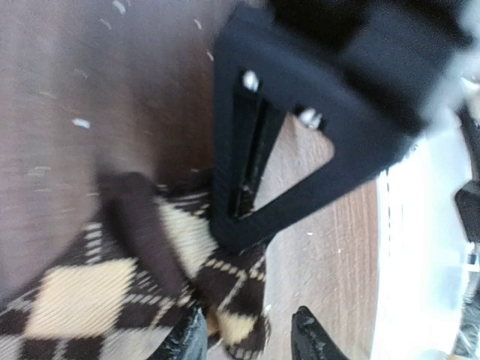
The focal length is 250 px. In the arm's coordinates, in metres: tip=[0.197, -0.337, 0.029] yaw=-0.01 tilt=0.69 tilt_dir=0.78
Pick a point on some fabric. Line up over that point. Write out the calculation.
Fabric: pixel (145, 262)
Spot straight below the gripper: (248, 318)
Gap right in the image ≈ -0.036 m
Gap up in the image ≈ 0.023 m
Image right, in the arm's axes = (cos(yaw), sin(yaw)) = (cos(-0.01), sin(-0.01)) = (1.000, -0.010)
Image up, in the arm's axes = (-sin(yaw), cos(yaw)) = (0.010, 1.000)
Move = gap right * image right + gap up * image up = -0.036 * (1.000, -0.010) + 0.023 * (0.010, 1.000) = (-0.036, 0.023) m
New position = tip + move = (0.197, -0.337) + (-0.036, 0.023) = (0.161, -0.314) m
Distance to move = sqrt((-0.036)^2 + 0.023^2) = 0.043 m
Lined up to begin with (within 0.02 m)? 0.043 >= 0.02, so no
